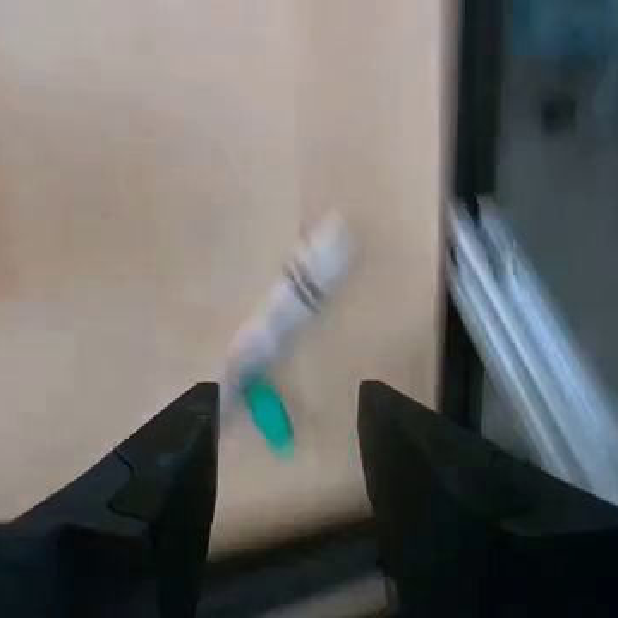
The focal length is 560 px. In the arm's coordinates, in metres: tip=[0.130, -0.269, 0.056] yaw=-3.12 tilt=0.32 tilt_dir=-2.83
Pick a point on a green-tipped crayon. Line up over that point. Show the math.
Green-tipped crayon: at (280, 327)
Spot straight below the gripper: (208, 322)
Gap right in the image ~ 0.024 m
Gap up in the image ~ -0.004 m
Image right, in the arm's axes = (cos(yaw), sin(yaw)) = (cos(-3.12), sin(-3.12)) = (-1.000, -0.022)
Image up, in the arm's axes = (-sin(yaw), cos(yaw)) = (0.022, -1.000)
Move = gap right * image right + gap up * image up = 0.024 * (-1.000, -0.022) + (-0.004) * (0.022, -1.000) = (-0.024, 0.003) m
Goal = tip + move = (0.130, -0.269) + (-0.024, 0.003) = (0.106, -0.266) m
Distance to move = sqrt((-0.024)**2 + 0.003**2) = 0.024 m
Lined up already (within 0.02 m)? 0.024 >= 0.02, so no
